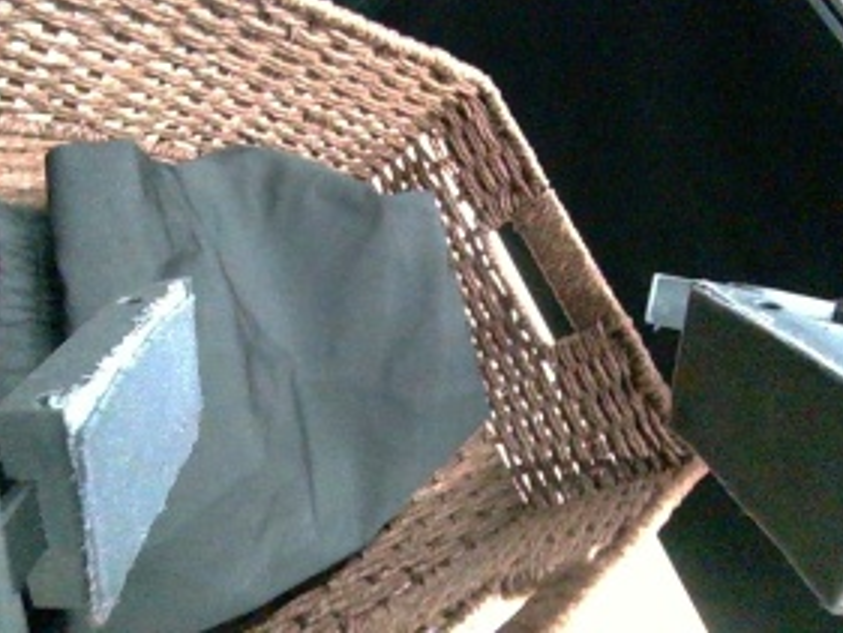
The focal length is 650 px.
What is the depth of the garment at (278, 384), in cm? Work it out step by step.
Real size ≈ 19.1 cm
Edge pixels: (245, 150), (306, 578)
Apparent size = √((306 - 245)² + (578 - 150)²) = 432 px
Depth = focal length × real size / apparent size = 650 × 19.1 / 432 = 28.7 cm
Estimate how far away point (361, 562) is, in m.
0.298
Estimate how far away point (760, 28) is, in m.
1.159
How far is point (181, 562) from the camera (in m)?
0.188
